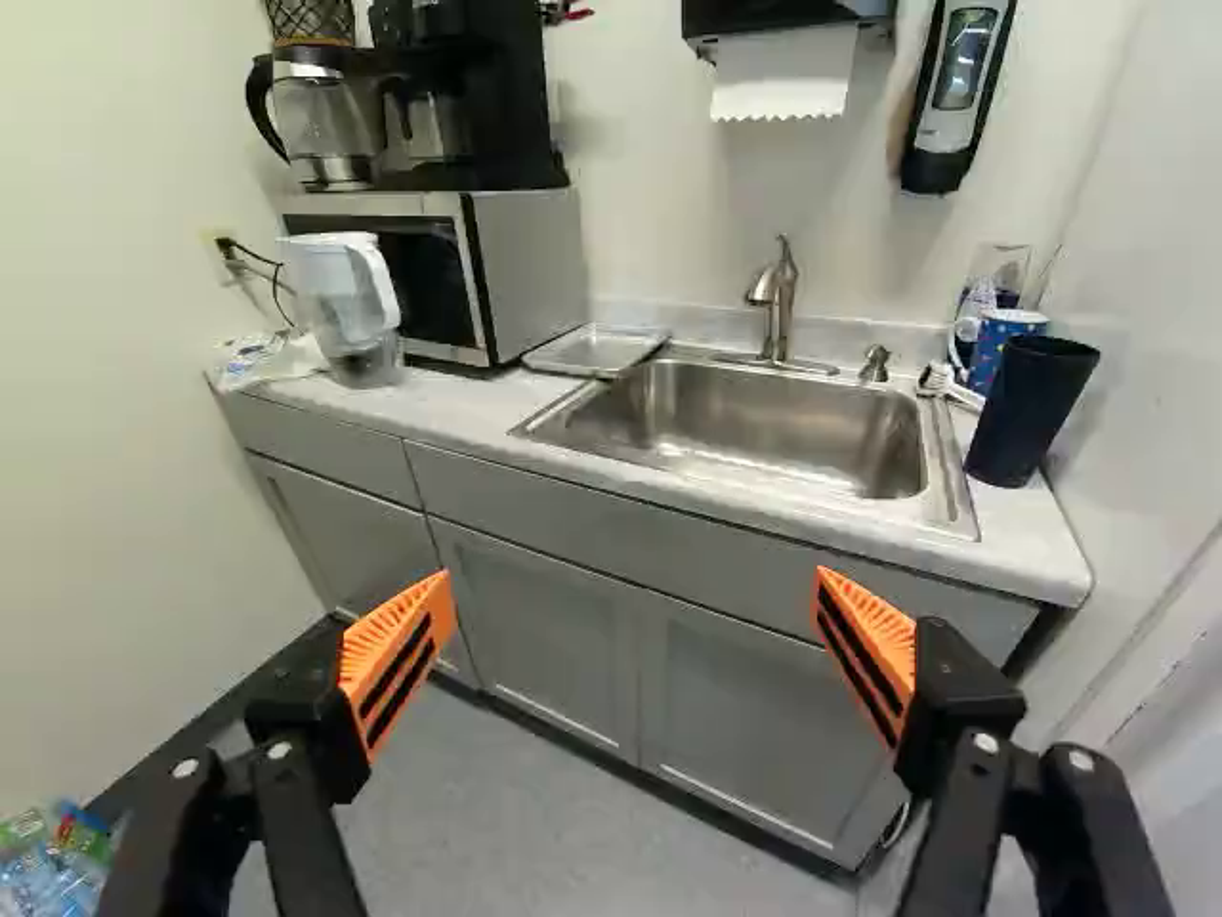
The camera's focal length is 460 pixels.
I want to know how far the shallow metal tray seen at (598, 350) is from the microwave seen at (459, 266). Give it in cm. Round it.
31 centimeters

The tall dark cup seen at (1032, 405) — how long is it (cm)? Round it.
18 centimeters

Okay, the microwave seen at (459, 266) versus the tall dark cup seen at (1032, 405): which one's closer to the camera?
the tall dark cup

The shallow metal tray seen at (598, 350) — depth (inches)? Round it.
38 inches

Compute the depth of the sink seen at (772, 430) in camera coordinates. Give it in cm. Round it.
92 centimeters

